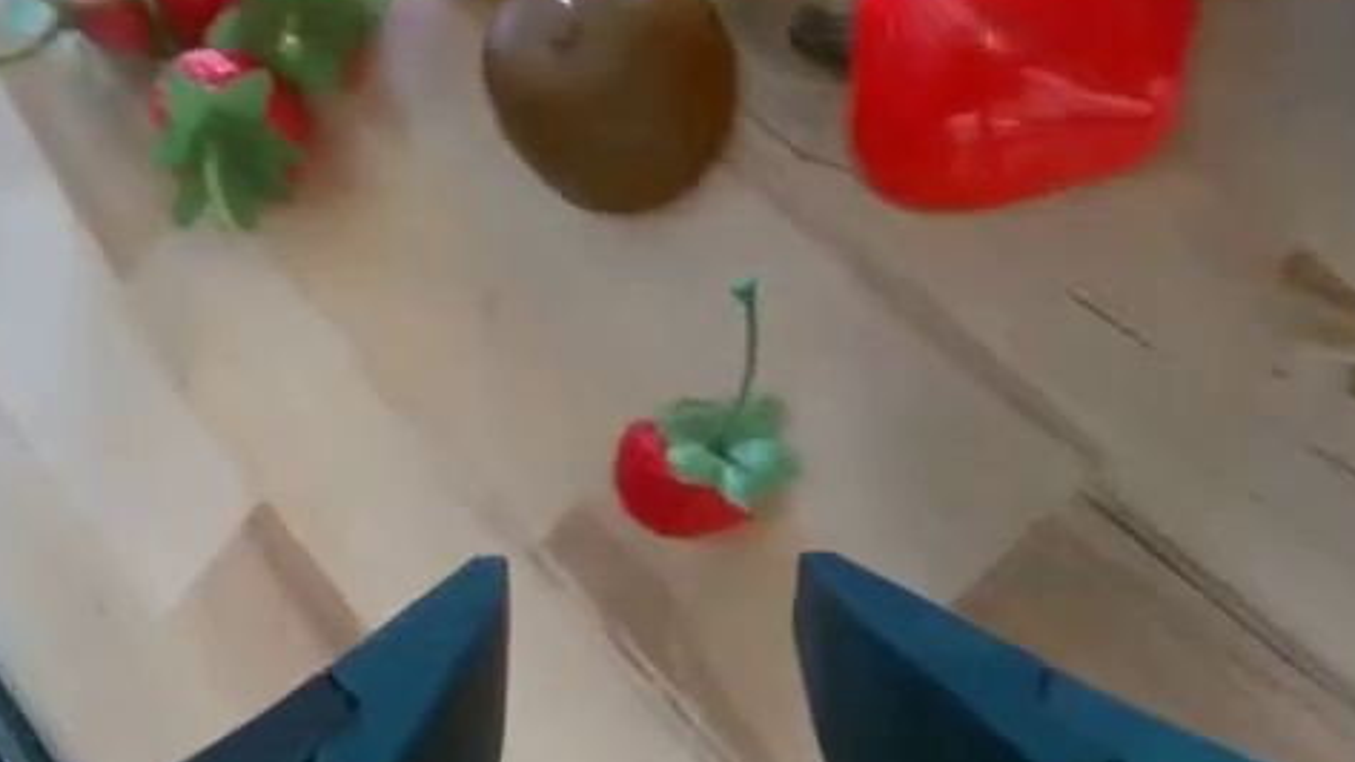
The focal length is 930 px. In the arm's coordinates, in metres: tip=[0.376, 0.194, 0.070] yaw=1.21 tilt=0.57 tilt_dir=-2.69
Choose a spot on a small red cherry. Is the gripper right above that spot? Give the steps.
Small red cherry: pixel (691, 465)
Where the gripper would land: (799, 532)
Gap right in the picture ≈ -0.015 m
Gap up in the picture ≈ 0.012 m
Picture right, in the arm's axes = (cos(yaw), sin(yaw)) = (cos(1.21), sin(1.21)) = (0.353, 0.936)
Picture up, in the arm's axes = (-sin(yaw), cos(yaw)) = (-0.936, 0.353)
Move = gap right × picture right + gap up × picture up = -0.015 × (0.353, 0.936) + 0.012 × (-0.936, 0.353) = (-0.017, -0.010) m
Goal = tip + move = (0.376, 0.194) + (-0.017, -0.010) = (0.359, 0.184) m
Length of the move = √((-0.017)² + (-0.010)²) = 0.01972 m
Lined up (within 0.02 m)? 0.01972 < 0.02, so yes
